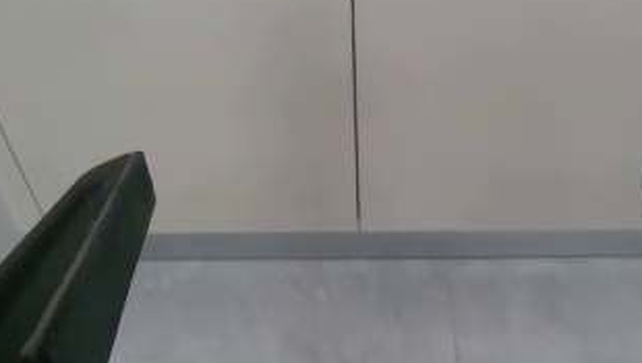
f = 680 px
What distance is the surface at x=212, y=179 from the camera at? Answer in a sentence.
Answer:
Along the camera's viewing axis, the surface at x=212, y=179 is 830 millimetres out.
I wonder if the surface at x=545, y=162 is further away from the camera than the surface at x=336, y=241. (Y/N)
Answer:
N
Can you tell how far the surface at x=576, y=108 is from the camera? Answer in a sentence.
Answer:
Looking through the camera, the surface at x=576, y=108 is about 731 millimetres away.
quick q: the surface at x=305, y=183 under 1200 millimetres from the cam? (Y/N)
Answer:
Y
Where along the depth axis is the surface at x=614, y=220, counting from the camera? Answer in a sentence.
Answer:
In this image, the depth of the surface at x=614, y=220 is roughly 859 millimetres.
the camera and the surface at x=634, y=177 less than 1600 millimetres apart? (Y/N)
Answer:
Y
